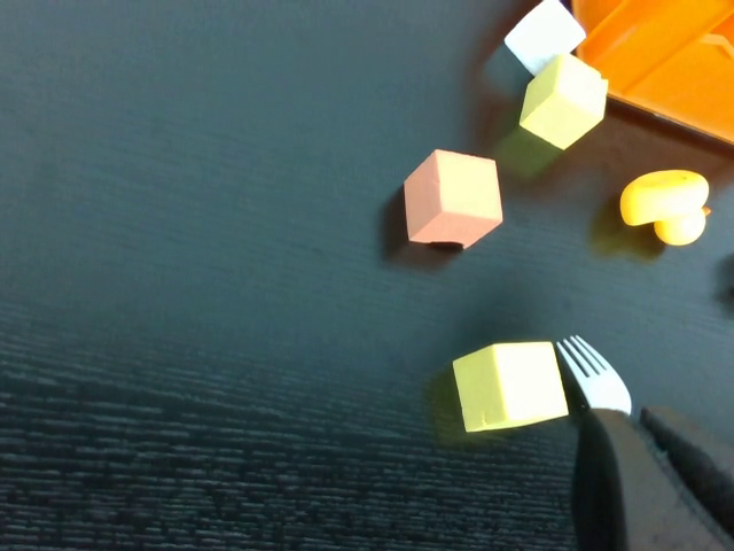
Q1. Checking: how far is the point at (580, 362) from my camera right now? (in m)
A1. 0.383

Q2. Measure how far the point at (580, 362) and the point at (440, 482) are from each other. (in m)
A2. 0.111

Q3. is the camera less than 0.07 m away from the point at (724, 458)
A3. No.

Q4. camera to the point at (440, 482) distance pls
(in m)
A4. 0.330

